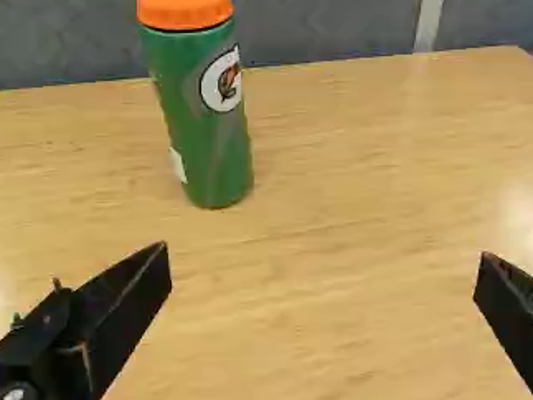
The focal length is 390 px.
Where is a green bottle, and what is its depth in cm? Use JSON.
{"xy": [205, 121], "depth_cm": 33.1}
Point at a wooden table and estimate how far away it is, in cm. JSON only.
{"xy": [342, 334], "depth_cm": 30.4}
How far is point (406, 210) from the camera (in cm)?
40.5
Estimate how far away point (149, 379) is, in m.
0.28
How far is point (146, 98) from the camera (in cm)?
55.7
